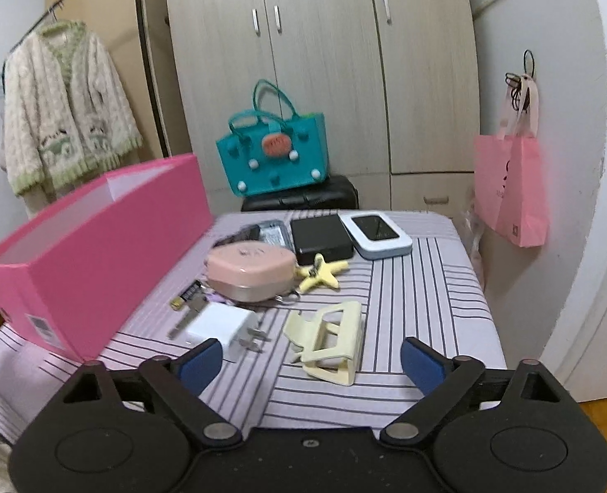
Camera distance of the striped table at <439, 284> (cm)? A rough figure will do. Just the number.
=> 26
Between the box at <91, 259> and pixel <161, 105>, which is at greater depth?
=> pixel <161, 105>
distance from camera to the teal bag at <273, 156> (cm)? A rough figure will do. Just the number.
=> 84
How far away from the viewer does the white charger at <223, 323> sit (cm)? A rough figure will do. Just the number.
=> 21
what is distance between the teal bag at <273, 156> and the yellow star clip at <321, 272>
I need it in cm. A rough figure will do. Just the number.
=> 63
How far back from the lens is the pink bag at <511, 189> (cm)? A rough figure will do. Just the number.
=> 61
